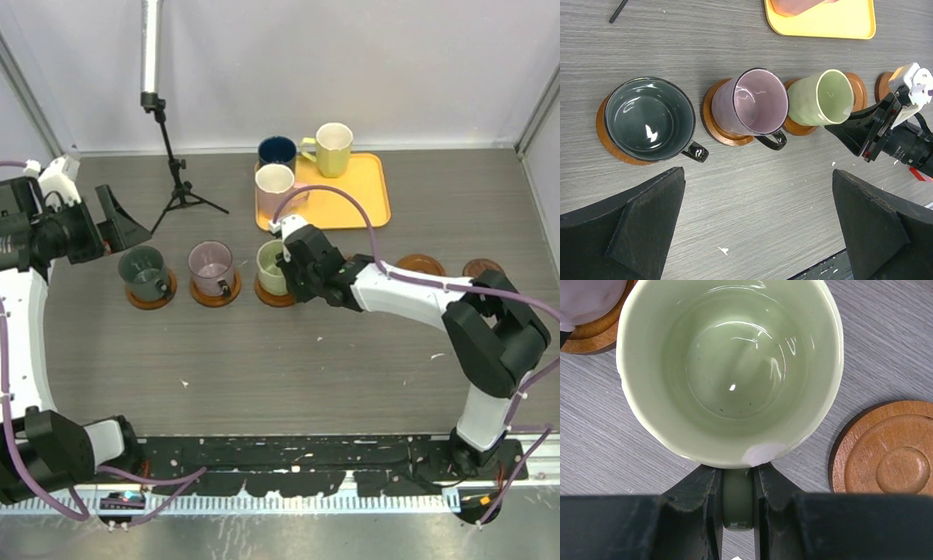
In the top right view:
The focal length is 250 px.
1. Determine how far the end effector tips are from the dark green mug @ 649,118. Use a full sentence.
Measured from the fingertips, the dark green mug @ 649,118 is 242 mm away.
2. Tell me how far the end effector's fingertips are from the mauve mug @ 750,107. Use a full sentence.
From the fingertips, the distance to the mauve mug @ 750,107 comes to 276 mm.
